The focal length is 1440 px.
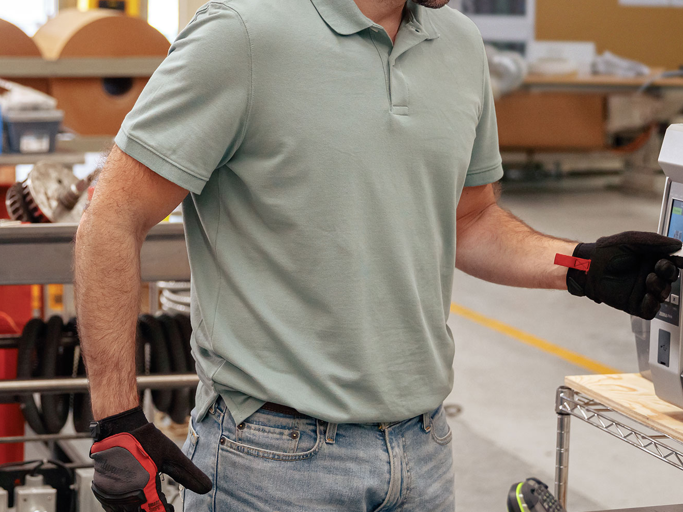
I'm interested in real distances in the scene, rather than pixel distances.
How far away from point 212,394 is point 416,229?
33 centimetres

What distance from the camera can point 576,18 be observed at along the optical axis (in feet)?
37.1

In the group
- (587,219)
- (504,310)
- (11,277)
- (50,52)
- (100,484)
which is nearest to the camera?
(100,484)

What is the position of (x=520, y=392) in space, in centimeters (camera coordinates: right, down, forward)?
(69, 53, 561)

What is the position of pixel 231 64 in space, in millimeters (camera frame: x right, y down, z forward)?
(-130, -225, 1688)

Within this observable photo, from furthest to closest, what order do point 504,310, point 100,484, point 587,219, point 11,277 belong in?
point 587,219 → point 504,310 → point 11,277 → point 100,484

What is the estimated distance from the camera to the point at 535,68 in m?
11.1

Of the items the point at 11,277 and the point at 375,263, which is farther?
the point at 11,277

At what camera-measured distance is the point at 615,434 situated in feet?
7.73

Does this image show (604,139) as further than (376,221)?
Yes

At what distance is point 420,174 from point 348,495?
1.34 feet

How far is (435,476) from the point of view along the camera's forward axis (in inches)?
74.0

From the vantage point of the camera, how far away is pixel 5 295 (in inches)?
196

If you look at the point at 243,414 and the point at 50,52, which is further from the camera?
the point at 50,52

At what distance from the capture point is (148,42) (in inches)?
238

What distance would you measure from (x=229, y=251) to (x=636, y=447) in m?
0.86

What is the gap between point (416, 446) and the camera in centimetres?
184

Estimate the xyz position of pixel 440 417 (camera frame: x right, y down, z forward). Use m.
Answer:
(0.13, 0.21, 1.91)

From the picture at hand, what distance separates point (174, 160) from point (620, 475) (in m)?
3.21

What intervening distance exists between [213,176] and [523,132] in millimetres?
9792

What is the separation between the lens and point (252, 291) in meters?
1.76

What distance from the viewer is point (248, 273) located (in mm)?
1767

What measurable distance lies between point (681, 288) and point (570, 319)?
15.7ft
